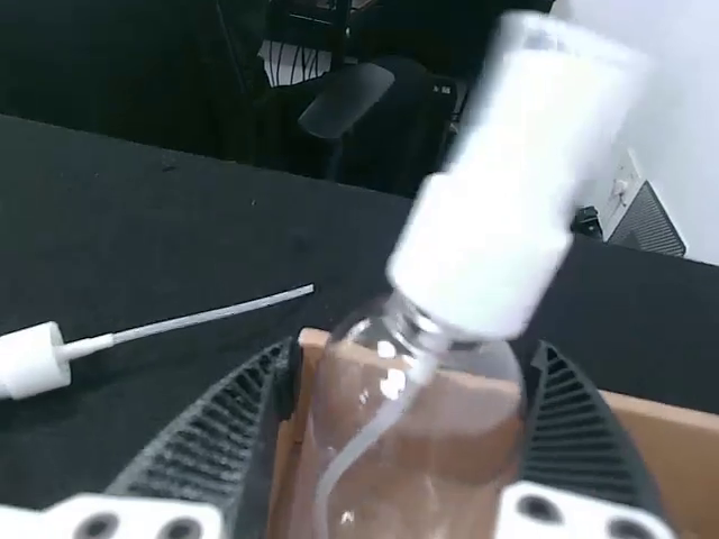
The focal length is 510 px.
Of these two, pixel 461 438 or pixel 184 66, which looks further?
pixel 184 66

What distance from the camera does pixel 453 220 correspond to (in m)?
0.098

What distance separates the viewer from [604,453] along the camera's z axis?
88 millimetres

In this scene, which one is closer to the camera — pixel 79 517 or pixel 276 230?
pixel 79 517

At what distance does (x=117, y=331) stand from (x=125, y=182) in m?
0.107

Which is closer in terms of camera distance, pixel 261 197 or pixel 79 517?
pixel 79 517

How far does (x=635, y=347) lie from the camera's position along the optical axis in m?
0.239

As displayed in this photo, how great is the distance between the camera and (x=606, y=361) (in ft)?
0.758

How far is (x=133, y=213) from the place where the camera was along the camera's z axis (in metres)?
0.265

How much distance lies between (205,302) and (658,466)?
0.179 m

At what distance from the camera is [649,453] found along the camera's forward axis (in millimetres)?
155

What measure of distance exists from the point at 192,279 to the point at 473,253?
0.550 ft

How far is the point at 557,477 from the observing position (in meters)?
0.083

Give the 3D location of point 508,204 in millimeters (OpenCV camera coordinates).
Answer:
(29, -11, 96)

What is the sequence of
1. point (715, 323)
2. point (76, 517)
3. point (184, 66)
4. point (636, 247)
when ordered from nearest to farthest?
1. point (76, 517)
2. point (715, 323)
3. point (184, 66)
4. point (636, 247)

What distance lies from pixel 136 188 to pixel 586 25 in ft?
4.734

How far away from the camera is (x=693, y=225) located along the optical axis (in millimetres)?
943

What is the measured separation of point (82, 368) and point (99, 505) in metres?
0.137

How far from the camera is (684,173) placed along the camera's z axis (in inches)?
39.76

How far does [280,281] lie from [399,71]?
0.695m

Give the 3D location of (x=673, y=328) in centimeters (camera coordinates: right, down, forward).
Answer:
(15.7, 3.2, 25.1)

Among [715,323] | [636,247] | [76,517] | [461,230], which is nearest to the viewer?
[76,517]

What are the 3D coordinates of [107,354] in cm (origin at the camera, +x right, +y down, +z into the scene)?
(-9.7, 3.6, 20.2)
